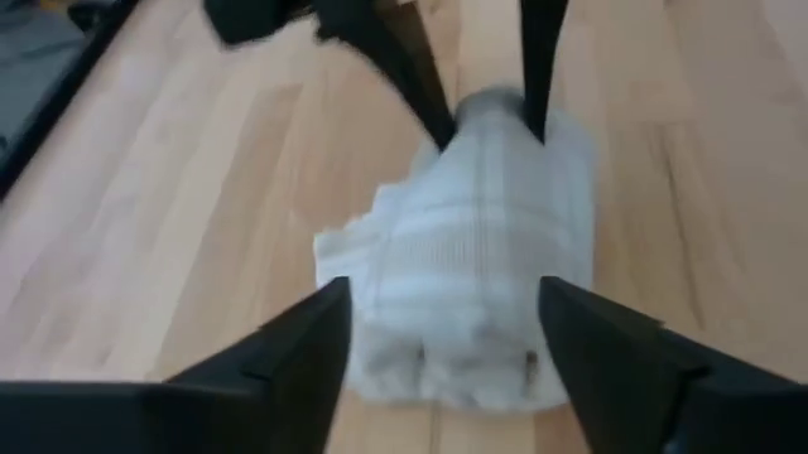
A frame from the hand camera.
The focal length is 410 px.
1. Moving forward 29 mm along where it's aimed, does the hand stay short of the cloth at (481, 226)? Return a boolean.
true
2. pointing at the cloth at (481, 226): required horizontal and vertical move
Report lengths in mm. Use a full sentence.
In the plane at right angles to the fingers, the tool must move to align with the cloth at (481, 226) by 17 mm to the right and 5 mm up.
